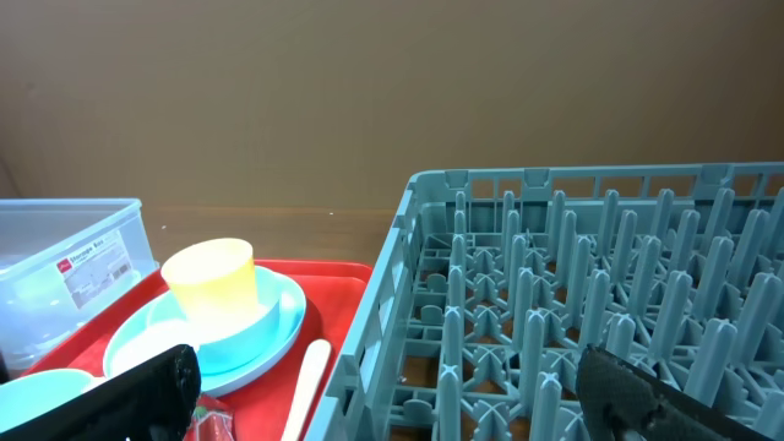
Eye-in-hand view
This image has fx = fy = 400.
Prompt: To move the yellow cup near 210,276 away from the middle of the image, do I slide it left or right?
[A] right [B] left
Response: [B]

Prompt: Which way should the yellow cup near 210,276 slide to reach the nearer side edge of the photo, left or right?
[A] left [B] right
Response: [A]

